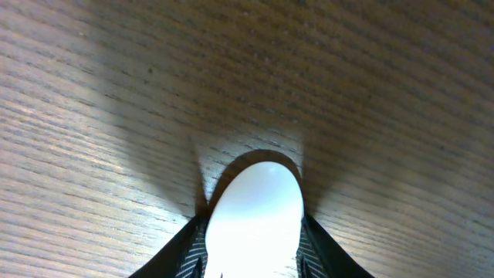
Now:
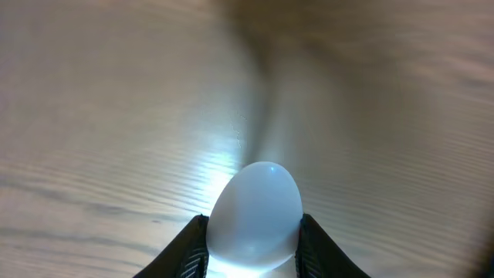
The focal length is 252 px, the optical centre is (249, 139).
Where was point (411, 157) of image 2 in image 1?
out of view
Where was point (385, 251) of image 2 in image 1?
out of view
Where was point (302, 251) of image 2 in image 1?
on the gripper
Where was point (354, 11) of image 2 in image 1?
out of view
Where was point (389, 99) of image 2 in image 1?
out of view
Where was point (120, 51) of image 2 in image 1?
out of view
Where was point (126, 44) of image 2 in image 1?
out of view
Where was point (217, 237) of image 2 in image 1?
moved
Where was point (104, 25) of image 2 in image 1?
out of view
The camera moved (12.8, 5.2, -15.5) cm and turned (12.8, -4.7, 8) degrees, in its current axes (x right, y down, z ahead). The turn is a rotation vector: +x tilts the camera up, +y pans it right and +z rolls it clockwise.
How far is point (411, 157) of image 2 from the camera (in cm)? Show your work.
Match in image 1: out of view, so can't triangulate
Depth ≈ 23.8 cm
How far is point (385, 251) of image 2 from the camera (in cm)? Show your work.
Match in image 1: out of view, so can't triangulate
Depth ≈ 26.6 cm
